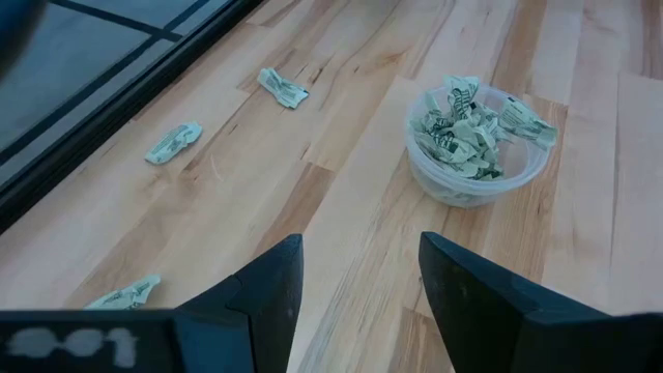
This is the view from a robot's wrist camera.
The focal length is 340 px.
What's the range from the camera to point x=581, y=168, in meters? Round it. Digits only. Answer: 0.29
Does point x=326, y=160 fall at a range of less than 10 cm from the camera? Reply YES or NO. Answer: NO
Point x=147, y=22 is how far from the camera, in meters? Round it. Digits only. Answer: 1.98
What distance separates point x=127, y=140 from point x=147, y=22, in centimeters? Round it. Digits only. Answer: 211
